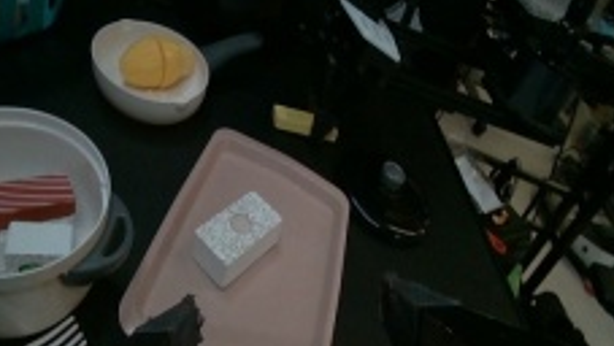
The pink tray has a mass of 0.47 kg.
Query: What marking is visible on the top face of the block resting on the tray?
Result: The top face has a speckled grey-and-white pattern with a plain rounded spot near its middle.
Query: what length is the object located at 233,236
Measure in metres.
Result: 0.071 m.
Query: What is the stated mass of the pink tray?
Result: 0.47 kg
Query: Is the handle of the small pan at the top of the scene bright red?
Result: No, the handle of the small pan is dark grey rather than bright red.
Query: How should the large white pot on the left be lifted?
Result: Level, by its side handles
